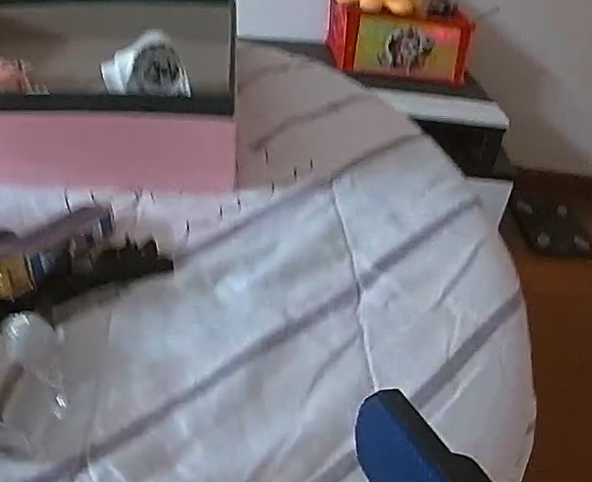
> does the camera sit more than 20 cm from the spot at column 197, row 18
yes
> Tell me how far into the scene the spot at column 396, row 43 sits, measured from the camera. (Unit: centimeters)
122.6
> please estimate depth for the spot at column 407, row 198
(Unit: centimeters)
32.3
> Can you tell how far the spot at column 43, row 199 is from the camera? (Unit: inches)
11.2
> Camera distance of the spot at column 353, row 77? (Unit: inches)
48.5
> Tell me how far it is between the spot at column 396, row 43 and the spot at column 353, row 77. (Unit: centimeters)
13.5
